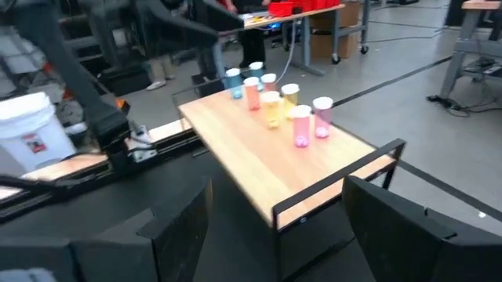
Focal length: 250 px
| the pink bottle @ (323, 103) L-R distance from jaws | Right: 9.7 centimetres |
| tool tip to the pink bottle @ (323, 103) along axis | 28.3 centimetres |
